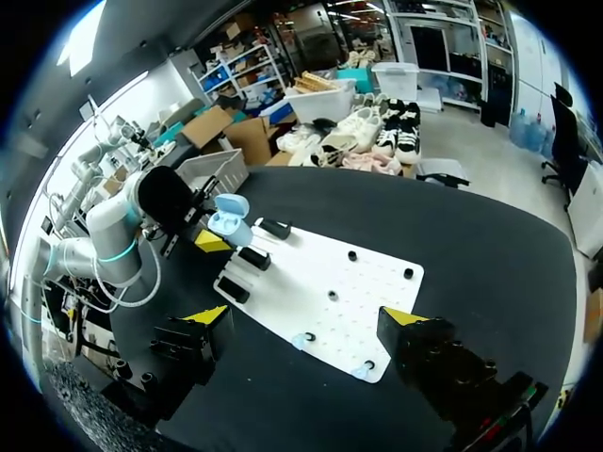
> Identify whichever of point x=164, y=313 and point x=318, y=290 lies farther from the camera.
point x=164, y=313
> Point x=253, y=386 or point x=354, y=194: which one is farther away from the camera?
point x=354, y=194
> How far into the scene is point x=326, y=317, counting from the camera, in inches? Roughly is fine.
9 inches
> Roughly how far is point x=253, y=386 from point x=354, y=194 in the actual scene, in inches? Roughly is fine.
14 inches
> ok so point x=263, y=121 and point x=287, y=129, which one is further away from the camera in this shot
point x=287, y=129
